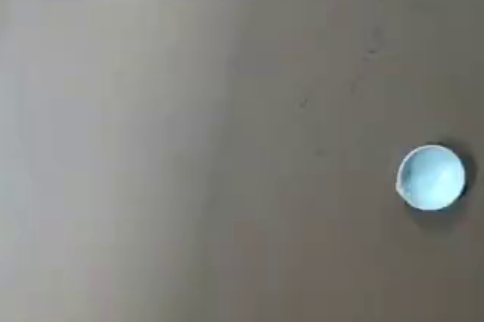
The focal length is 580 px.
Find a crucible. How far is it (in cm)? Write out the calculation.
Location: (433, 178)
Edge pixels: (397, 177), (465, 177)
Size in pixels = 465 - 397 = 68 px
Actual size: about 6.6 cm
Depth = focal length * actual size / size in pixels = 580 * 6.6 / 68 = 56.3 cm
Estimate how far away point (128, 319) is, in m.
0.630
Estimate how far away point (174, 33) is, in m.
0.597
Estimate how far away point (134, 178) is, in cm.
61.4
